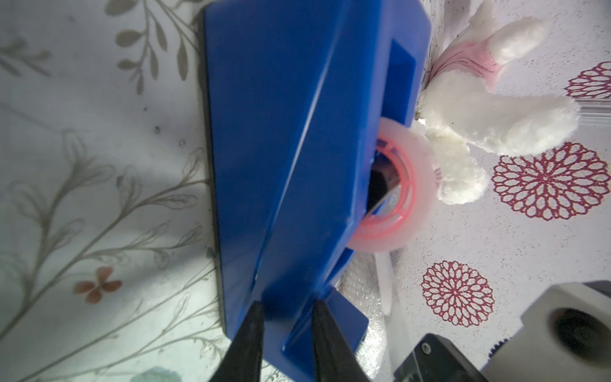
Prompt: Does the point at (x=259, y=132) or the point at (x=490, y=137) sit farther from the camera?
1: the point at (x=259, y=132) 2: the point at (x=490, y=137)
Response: 2

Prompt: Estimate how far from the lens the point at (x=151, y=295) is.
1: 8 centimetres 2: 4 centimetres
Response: 1

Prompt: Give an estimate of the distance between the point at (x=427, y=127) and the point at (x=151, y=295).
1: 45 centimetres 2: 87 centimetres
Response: 1

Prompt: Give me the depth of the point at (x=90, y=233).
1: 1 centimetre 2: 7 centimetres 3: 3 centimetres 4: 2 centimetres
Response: 2

